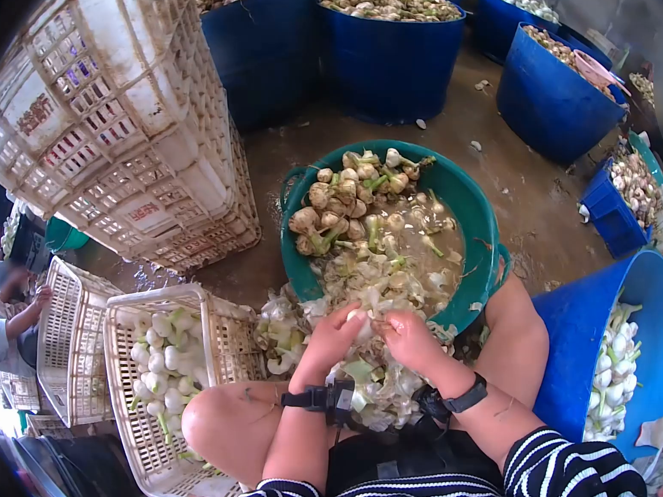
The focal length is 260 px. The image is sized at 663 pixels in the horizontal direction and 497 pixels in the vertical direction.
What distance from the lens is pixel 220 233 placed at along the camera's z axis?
679mm

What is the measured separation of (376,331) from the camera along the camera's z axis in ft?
1.210

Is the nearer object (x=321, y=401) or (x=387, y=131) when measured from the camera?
(x=321, y=401)

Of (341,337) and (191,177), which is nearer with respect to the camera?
(341,337)

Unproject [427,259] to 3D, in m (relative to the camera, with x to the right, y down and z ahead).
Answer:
(0.264, 0.029, 0.691)

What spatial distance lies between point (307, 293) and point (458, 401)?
388 mm

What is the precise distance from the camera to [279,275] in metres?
0.777

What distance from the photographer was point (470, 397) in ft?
0.875

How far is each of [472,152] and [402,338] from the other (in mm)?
935

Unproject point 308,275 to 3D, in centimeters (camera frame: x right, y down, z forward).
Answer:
(-5.7, 6.6, 64.5)

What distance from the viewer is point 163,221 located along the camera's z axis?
0.482 meters

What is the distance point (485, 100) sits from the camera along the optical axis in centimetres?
108.0

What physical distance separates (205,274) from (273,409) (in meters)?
0.583

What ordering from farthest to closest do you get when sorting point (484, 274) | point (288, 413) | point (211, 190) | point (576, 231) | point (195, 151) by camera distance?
point (576, 231), point (484, 274), point (211, 190), point (195, 151), point (288, 413)

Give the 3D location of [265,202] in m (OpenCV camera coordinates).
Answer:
(-0.228, -0.155, 0.869)

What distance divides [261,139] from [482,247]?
912 mm

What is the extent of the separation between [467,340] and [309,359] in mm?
551

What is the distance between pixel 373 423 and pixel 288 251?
424 millimetres

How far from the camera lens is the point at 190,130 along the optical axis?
358 mm

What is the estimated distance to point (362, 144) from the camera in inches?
28.42

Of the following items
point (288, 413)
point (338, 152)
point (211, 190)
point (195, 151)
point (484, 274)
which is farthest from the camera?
point (338, 152)

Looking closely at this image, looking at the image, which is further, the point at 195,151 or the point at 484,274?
the point at 484,274

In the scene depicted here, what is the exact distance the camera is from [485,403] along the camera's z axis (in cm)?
25.5
